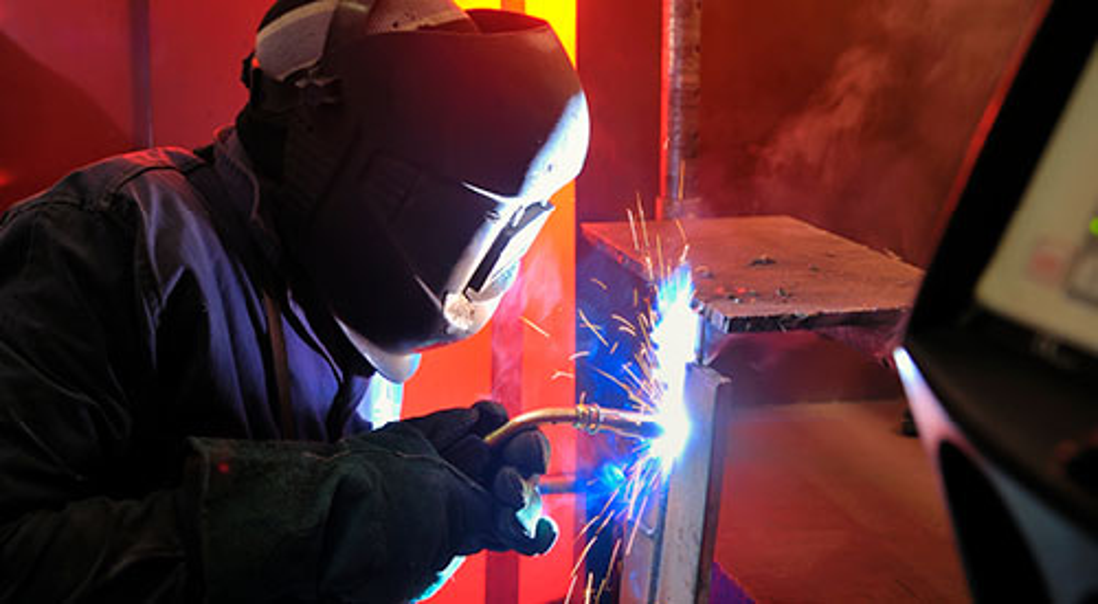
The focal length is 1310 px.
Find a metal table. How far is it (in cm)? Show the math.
Position in the image: (771, 277)
Edges: (583, 229), (908, 308)
Size in pixels = sqrt((908 - 583)^2 + (308 - 229)^2) = 334 px
Real size: about 27.8 cm
Depth = focal length * real size / size in pixels = 1310 * 27.8 / 334 = 109.0 cm
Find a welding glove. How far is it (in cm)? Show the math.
Position in the image: (497, 471)
Edges: (453, 409), (550, 547)
Size in pixels = sqrt((550 - 453)^2 + (547 - 409)^2) = 169 px
Real size: about 13.5 cm
Depth = focal length * real size / size in pixels = 1310 * 13.5 / 169 = 104.6 cm
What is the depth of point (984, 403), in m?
0.559
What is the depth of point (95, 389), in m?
0.867
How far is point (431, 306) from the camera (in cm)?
100.1
